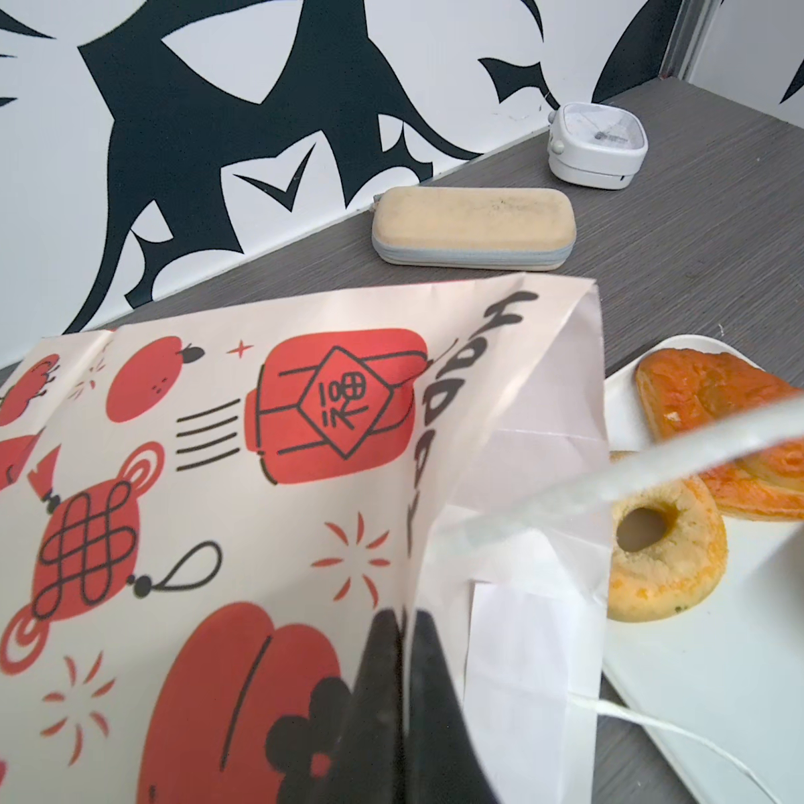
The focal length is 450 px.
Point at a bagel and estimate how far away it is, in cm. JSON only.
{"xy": [666, 576], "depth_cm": 22.4}
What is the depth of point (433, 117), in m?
0.497
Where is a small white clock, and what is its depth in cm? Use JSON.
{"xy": [594, 135], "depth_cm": 46.0}
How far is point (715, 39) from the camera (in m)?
0.602
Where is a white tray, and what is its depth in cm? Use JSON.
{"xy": [751, 668], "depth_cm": 22.7}
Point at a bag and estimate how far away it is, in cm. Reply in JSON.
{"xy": [148, 610], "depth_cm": 13.0}
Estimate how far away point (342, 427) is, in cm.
14.1
